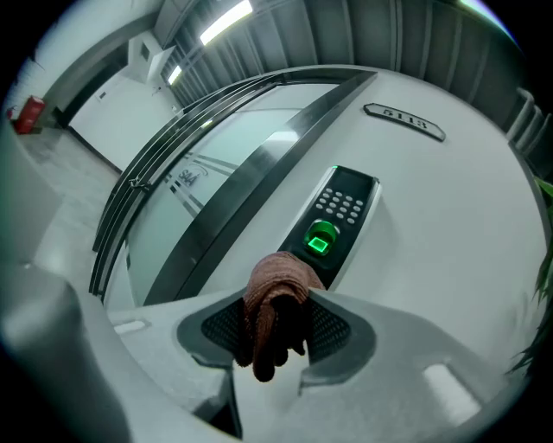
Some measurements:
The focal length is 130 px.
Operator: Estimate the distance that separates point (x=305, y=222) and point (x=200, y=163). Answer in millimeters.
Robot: 572 millimeters
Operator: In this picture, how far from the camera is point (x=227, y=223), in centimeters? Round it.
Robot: 18 centimeters
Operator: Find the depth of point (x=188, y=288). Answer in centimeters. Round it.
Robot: 17 centimeters
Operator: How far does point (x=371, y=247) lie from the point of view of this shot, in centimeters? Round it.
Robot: 15 centimeters
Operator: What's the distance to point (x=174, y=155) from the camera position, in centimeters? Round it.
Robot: 60 centimeters
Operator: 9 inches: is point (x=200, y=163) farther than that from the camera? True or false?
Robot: True
